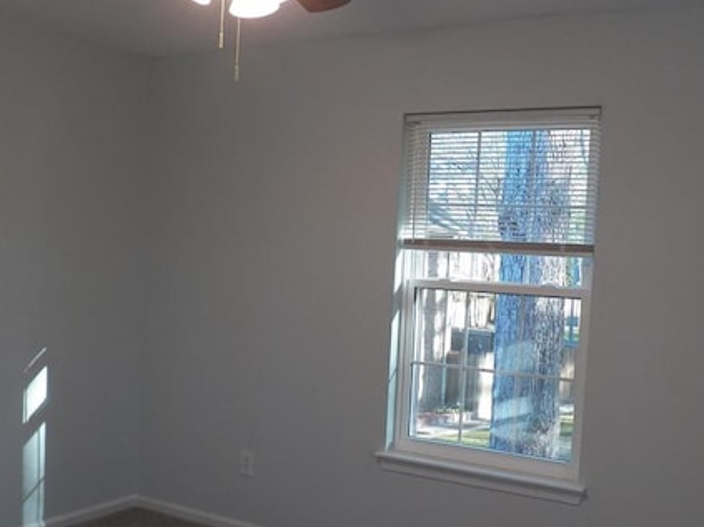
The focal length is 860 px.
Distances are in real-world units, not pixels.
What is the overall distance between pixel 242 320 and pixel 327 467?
31.8 inches

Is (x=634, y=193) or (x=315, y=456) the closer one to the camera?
(x=634, y=193)

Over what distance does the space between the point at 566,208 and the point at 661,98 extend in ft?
1.72

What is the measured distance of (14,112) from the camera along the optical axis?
3.74 metres

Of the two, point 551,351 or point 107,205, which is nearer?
point 551,351

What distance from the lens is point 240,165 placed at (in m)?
4.07

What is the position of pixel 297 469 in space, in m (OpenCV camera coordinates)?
(-0.25, 0.94, 3.88)

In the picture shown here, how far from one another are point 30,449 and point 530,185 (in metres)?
2.48

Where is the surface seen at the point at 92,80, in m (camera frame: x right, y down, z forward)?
(-1.21, -0.85, 4.08)

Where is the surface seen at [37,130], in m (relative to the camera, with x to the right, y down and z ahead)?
(-1.39, -0.59, 3.84)

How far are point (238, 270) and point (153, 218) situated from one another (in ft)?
1.97

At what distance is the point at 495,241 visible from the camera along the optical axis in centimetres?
347

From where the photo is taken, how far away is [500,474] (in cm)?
337

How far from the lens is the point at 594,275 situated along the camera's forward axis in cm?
321

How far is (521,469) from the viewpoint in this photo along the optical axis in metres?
3.41

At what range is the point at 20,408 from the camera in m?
3.81

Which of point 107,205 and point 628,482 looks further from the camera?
point 107,205

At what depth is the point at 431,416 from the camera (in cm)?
365

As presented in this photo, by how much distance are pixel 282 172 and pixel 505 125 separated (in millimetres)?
1066

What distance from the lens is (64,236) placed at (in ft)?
13.1

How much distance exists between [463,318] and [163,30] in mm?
1787
